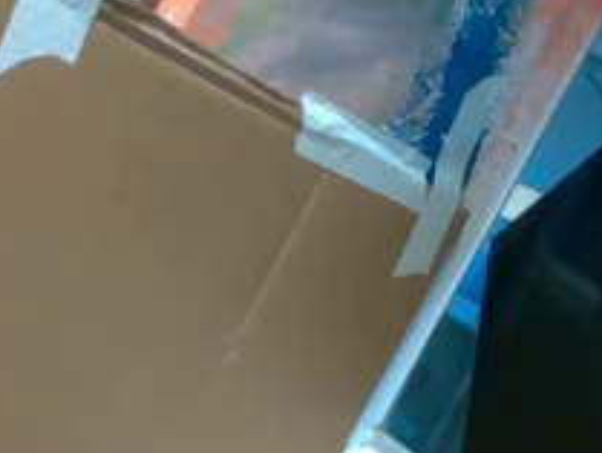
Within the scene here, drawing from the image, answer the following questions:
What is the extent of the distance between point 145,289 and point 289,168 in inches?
5.57

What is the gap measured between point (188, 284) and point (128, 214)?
0.086 meters

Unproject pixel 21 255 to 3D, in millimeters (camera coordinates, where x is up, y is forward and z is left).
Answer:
(-17, 563, 171)

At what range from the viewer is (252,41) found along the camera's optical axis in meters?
0.627

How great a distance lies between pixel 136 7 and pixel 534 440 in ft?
1.717

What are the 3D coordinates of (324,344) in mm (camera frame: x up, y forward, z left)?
(-101, 814, -18)

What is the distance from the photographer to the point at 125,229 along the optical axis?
24.07 inches

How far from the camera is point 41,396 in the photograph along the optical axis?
61.9cm

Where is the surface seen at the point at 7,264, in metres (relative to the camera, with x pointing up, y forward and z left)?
(-0.022, 0.557, 0.178)

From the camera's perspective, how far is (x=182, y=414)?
0.724m

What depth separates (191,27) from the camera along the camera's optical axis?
1.928 ft

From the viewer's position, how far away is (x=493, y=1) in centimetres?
78.8

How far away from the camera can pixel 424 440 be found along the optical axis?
89.3 cm

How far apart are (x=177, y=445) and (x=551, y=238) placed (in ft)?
1.274

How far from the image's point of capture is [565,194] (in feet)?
2.861

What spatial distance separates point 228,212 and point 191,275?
0.053 meters

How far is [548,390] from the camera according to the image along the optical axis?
83.9 cm

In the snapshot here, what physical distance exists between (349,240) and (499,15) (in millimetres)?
231
